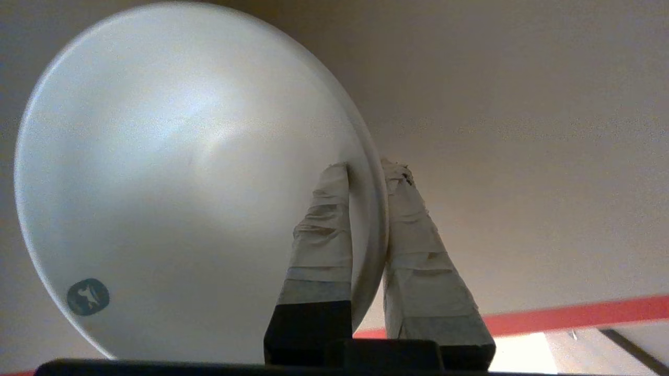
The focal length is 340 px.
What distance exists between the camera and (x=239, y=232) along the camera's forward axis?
0.178 m

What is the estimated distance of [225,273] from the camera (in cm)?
17.7

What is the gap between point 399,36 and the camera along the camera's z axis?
164mm

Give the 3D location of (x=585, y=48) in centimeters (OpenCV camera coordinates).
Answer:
(11.8, -6.7, 15.7)

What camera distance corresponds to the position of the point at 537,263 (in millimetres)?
200

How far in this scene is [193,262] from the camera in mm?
176

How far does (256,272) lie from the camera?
17.7 centimetres

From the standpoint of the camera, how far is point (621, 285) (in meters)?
0.213

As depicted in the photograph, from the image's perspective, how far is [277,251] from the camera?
17.5 centimetres

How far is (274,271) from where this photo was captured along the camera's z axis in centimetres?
17.5
